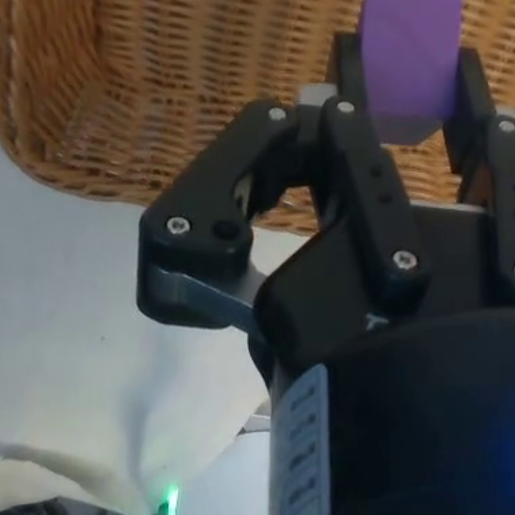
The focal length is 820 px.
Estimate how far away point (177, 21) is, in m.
0.37
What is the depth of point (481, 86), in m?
0.21
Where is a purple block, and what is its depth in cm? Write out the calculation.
Location: (419, 67)
Edges: (362, 54), (455, 64)
Apparent size = √((455 - 362)² + (64 - 54)²) = 94 px
Real size ≈ 2.5 cm
Depth = focal length · real size / apparent size = 820 · 2.5 / 94 = 21.8 cm
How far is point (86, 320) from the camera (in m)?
0.51
